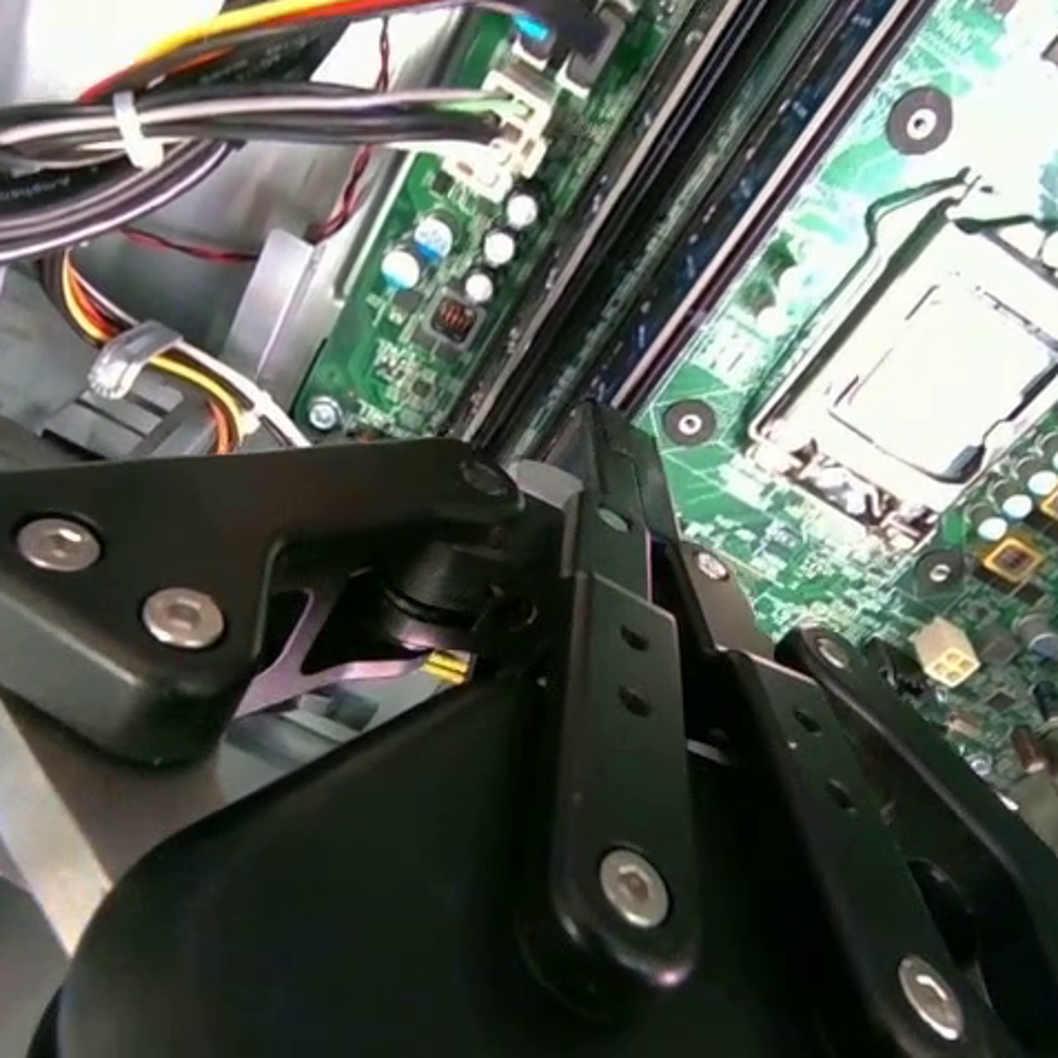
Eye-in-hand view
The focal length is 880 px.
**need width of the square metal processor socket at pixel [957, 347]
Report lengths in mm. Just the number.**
55

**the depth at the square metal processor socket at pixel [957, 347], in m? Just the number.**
0.182

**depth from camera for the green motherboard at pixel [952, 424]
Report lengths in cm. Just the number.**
19.1

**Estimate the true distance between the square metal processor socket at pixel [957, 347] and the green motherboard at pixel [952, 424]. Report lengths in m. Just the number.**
0.018

